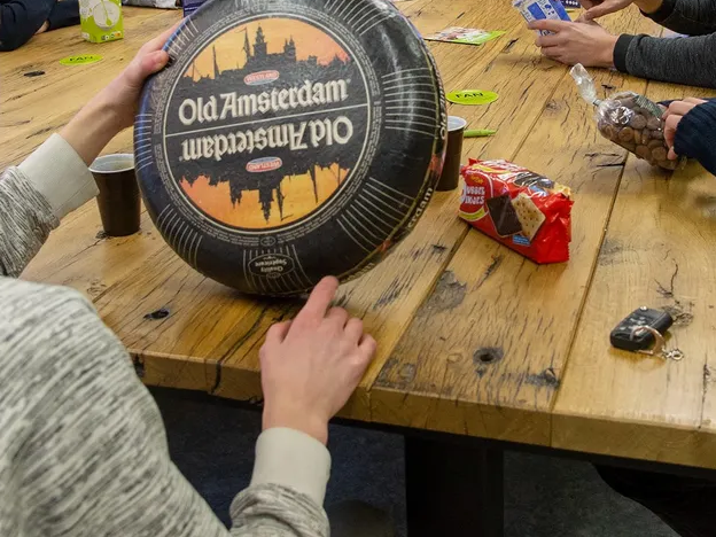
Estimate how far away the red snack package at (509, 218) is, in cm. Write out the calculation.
Edge pixels: (461, 179), (571, 232)
Physical size ≈ 15.1 cm
Size in pixels = √((571 − 461)² + (232 − 179)²) = 122 px
Focal length ≈ 1090 px
Distance = focal length × physical size / size in pixels = 1090 × 15.1 / 122 = 134.9 cm
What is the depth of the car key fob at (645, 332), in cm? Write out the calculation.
Edge pixels: (609, 333), (668, 332)
Physical size ≈ 6.0 cm
Size in pixels = √((668 − 609)² + (333 − 332)²) = 59 px
Distance = focal length × physical size / size in pixels = 1090 × 6.0 / 59 = 110.8 cm
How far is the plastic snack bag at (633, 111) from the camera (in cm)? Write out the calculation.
Edge pixels: (571, 67), (679, 164)
Physical size ≈ 22.3 cm
Size in pixels = √((679 − 571)² + (164 − 67)²) = 145 px
Distance = focal length × physical size / size in pixels = 1090 × 22.3 / 145 = 167.6 cm
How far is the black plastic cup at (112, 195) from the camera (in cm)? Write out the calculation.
Edge pixels: (110, 154), (125, 236)
Physical size ≈ 11.1 cm
Size in pixels = √((125 − 110)² + (236 − 154)²) = 83 px
Distance = focal length × physical size / size in pixels = 1090 × 11.1 / 83 = 145.8 cm
